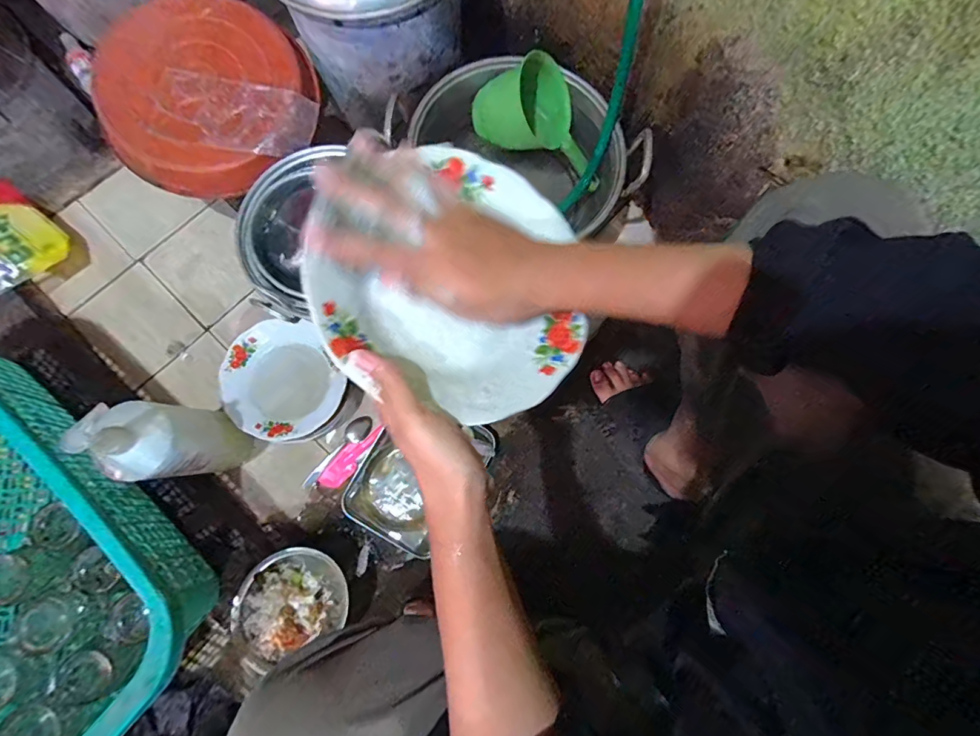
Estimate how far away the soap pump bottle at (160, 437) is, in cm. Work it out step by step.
Endpoints: (58, 444), (260, 443)
True size ≈ 29.6 cm
Apparent size = √((260 − 58)² + (444 − 443)²) = 202 px
Focal length ≈ 450 px
Depth = focal length × true size / apparent size = 450 × 29.6 / 202 = 65.9 cm
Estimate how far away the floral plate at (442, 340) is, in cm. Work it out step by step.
Endpoints: (311, 317), (587, 317)
True size ≈ 20.9 cm
Apparent size = 587 − 311 = 276 px
Depth = focal length × true size / apparent size = 450 × 20.9 / 276 = 34.1 cm
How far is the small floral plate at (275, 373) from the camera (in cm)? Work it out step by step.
Endpoints: (218, 382), (348, 382)
True size ≈ 22.8 cm
Apparent size = 348 − 218 = 130 px
Depth = focal length × true size / apparent size = 450 × 22.8 / 130 = 78.9 cm
